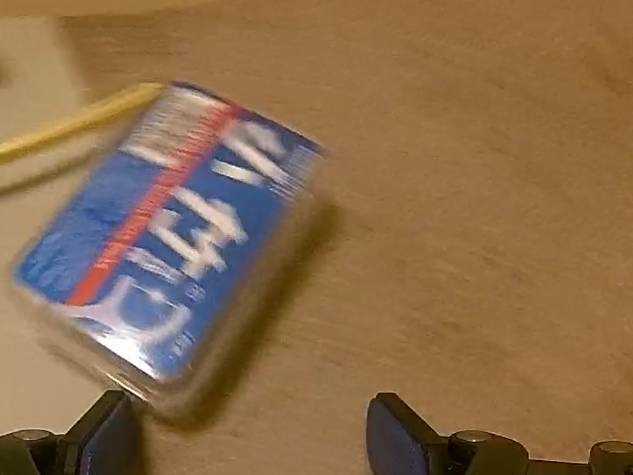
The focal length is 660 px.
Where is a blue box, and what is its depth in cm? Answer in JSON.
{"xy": [169, 240], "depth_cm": 15.5}
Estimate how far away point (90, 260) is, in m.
0.15
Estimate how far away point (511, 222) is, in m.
0.20
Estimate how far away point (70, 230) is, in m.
0.15
